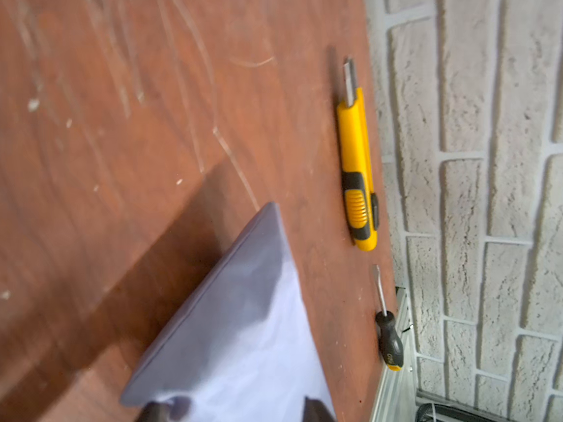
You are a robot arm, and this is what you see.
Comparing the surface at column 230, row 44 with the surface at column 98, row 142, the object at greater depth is the surface at column 230, row 44.
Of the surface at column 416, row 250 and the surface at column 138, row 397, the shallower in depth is the surface at column 138, row 397.
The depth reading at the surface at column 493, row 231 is 17 in.
